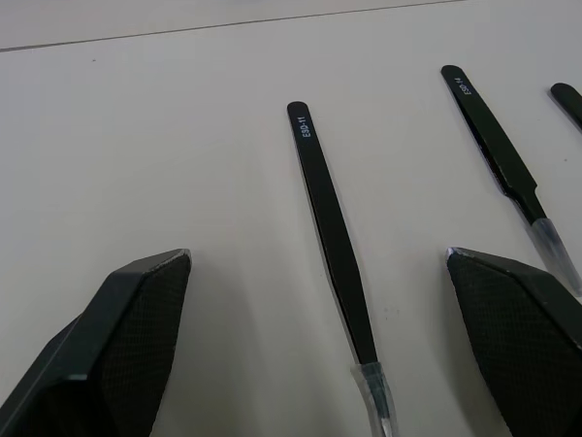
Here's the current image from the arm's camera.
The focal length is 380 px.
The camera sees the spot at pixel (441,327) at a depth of 3.7 inches.
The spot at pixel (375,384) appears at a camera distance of 3.3 inches.
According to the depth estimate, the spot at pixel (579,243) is 4.4 inches from the camera.
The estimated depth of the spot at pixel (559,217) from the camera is 4.6 inches.
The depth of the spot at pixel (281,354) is 3.5 inches.
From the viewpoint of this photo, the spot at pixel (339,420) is 3.2 inches away.
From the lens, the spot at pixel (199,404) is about 3.2 inches away.
